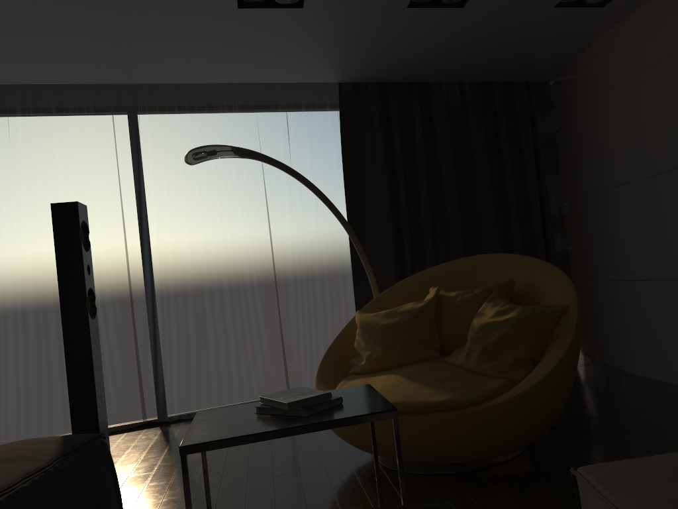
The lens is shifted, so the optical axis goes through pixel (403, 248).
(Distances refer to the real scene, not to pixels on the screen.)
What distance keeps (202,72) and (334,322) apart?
7.30 ft

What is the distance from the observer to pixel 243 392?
15.4 ft

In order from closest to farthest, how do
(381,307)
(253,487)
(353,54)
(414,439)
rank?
(414,439) < (253,487) < (381,307) < (353,54)

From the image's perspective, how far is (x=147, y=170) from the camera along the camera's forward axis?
4520 millimetres

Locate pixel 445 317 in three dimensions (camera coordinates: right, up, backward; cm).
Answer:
(23, -38, -322)

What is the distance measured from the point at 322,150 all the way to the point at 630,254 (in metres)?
2.64

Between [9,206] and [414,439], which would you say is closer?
[414,439]

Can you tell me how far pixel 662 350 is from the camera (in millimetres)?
3978

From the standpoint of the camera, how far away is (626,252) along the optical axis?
4.26 meters

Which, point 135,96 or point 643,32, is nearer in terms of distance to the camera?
point 643,32

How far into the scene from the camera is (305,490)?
2707 mm

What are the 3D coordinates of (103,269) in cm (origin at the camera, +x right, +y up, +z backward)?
(-227, -16, -442)

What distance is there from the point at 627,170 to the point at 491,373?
218 cm

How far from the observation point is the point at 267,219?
15.9 ft

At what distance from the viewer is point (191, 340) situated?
4.57 m

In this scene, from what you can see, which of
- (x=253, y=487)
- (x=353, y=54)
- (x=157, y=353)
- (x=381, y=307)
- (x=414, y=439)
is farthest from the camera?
(x=157, y=353)

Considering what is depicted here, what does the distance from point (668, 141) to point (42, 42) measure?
3.81 meters

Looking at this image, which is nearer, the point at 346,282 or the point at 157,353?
the point at 157,353

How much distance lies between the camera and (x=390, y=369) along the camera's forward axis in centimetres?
313

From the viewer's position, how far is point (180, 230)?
4581 millimetres

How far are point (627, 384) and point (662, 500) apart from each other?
9.76 feet

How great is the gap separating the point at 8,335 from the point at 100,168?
1.37 meters

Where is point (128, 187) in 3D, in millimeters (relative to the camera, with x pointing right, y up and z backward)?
(-2125, 476, -4514)
